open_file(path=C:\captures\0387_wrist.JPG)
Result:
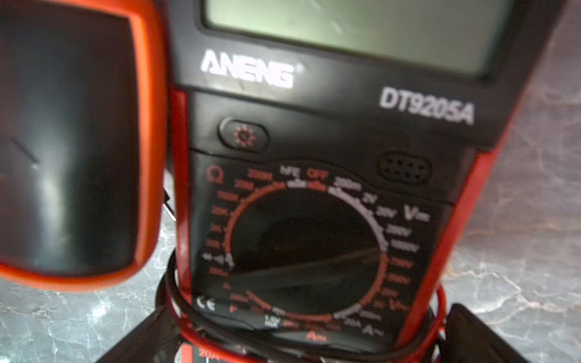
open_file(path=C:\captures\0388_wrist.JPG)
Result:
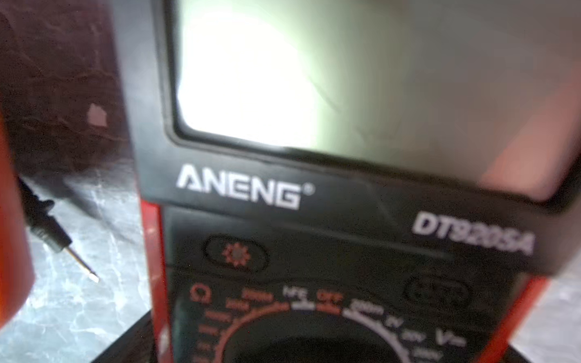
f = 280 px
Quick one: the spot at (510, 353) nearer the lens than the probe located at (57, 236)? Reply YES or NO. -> YES
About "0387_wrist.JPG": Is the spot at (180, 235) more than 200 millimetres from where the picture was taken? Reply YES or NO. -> NO
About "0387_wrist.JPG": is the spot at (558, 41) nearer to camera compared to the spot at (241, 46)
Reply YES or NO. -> NO
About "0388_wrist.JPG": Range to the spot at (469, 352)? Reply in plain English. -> Depth: 61 millimetres.
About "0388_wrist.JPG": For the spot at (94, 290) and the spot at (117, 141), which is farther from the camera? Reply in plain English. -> The farther one is the spot at (94, 290).
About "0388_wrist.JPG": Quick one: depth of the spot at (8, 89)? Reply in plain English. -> Maybe 95 millimetres.
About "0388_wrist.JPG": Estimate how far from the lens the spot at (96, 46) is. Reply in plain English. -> That's 88 millimetres.
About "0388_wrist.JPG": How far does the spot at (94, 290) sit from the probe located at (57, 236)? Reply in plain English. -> 27 millimetres
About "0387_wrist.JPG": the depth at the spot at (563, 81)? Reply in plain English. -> The depth is 87 millimetres.
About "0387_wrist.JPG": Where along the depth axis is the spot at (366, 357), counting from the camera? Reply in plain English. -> Approximately 83 millimetres.
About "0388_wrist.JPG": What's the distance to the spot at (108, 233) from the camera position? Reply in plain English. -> Somewhere near 114 millimetres.
